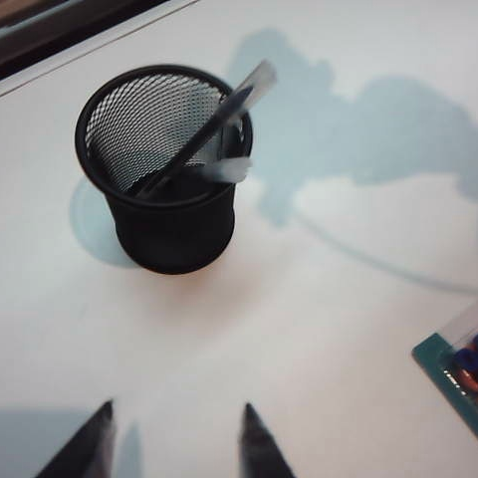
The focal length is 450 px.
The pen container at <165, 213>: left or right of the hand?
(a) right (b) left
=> b
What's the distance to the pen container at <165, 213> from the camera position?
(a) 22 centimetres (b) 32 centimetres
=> a
